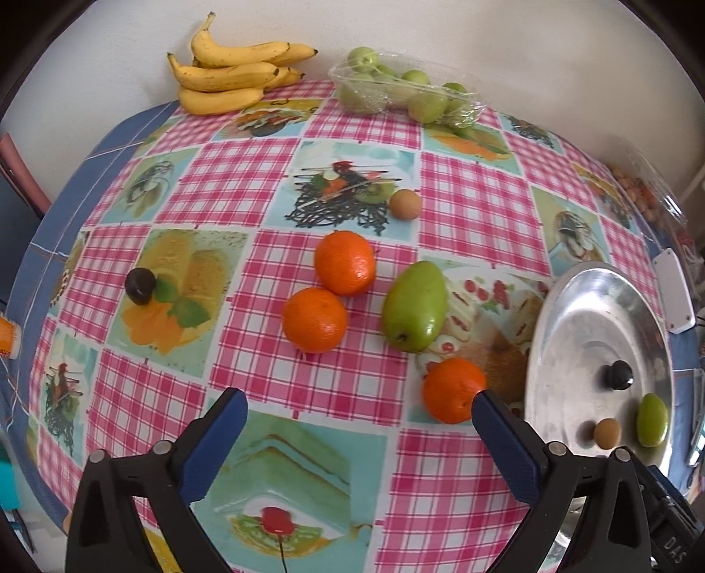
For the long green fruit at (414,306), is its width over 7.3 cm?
no
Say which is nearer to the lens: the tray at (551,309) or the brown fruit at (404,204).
the tray
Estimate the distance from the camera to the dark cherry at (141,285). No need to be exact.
16 cm
